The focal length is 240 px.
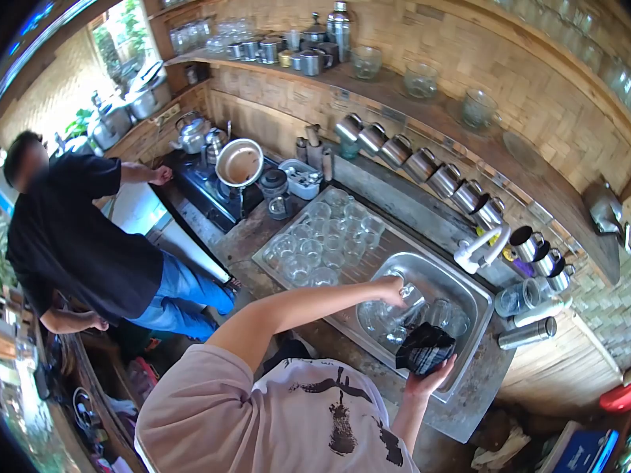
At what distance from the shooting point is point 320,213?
2.757ft

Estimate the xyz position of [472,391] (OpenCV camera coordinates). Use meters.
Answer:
(0.468, 0.471, 0.508)

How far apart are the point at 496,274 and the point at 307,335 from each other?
2.107ft

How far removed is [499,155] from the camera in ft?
1.293

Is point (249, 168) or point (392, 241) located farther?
point (249, 168)

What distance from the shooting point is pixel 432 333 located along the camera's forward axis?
485mm

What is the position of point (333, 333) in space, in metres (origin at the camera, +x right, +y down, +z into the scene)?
(0.047, 0.272, 0.640)

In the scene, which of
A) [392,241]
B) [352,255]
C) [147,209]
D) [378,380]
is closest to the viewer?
[378,380]

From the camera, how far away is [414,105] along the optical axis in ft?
1.498

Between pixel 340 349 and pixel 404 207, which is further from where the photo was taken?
pixel 404 207

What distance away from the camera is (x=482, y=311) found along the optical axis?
25.17 inches

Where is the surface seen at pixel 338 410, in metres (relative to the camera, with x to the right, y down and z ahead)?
(0.030, 0.266, 0.300)

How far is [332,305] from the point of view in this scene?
0.448 meters

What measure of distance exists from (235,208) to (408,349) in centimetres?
77.9

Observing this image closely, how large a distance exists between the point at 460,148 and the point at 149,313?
1133mm

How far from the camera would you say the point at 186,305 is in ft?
3.874

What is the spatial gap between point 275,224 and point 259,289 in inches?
9.54

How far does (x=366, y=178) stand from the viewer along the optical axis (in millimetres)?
821

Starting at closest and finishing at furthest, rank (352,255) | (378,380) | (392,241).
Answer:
(378,380) → (352,255) → (392,241)

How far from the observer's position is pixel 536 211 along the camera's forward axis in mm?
341

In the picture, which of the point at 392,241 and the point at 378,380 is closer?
the point at 378,380

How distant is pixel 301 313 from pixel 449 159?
0.613 metres

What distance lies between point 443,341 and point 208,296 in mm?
1141
